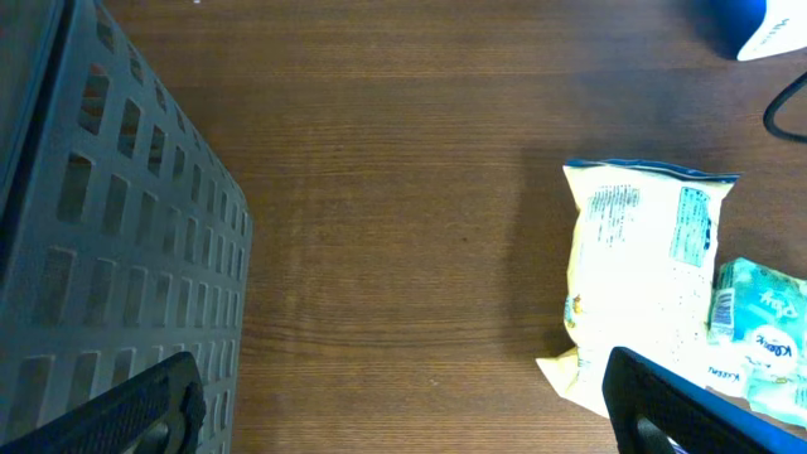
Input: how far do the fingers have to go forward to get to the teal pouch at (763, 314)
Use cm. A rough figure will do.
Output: Approx. 17 cm.
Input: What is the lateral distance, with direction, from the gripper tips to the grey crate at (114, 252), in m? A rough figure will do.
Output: Maybe 0.12 m to the left.
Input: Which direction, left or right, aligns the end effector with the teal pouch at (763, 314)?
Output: Should be right.
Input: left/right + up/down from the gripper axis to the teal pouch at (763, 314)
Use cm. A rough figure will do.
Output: Go 27 cm to the right and 12 cm down.
